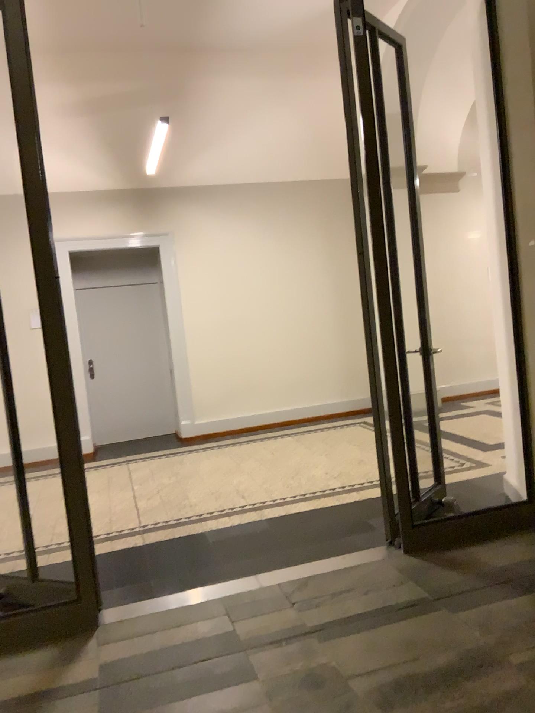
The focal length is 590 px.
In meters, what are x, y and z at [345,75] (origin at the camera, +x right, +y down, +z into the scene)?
(0.42, -1.46, 3.16)

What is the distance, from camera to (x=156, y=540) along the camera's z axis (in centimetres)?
383

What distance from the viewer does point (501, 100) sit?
11.2 ft

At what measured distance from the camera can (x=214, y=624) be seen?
2748mm

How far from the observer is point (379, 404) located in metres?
3.37

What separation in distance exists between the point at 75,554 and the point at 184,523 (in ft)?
4.22

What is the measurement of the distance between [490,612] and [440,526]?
0.80 metres

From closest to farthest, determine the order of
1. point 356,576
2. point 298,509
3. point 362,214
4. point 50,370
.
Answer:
1. point 50,370
2. point 356,576
3. point 362,214
4. point 298,509

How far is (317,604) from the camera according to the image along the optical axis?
2.83 meters

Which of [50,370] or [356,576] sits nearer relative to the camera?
[50,370]

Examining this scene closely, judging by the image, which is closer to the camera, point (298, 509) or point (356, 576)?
point (356, 576)

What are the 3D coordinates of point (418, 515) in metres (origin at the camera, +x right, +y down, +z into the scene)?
(0.88, 0.97, 3.45)

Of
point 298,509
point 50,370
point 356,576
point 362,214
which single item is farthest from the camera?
point 298,509

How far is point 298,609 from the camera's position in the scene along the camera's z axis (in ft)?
9.18

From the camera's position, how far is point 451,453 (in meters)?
4.67

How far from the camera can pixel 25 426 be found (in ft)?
10.4

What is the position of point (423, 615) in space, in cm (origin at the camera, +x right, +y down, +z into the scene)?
(70, 118, 263)

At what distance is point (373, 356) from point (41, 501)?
2.72 metres

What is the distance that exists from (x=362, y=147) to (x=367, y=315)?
90cm

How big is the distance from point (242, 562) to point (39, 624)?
1104 mm

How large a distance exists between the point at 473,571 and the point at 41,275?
2.57 metres

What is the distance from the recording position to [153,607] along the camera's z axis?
9.73 ft
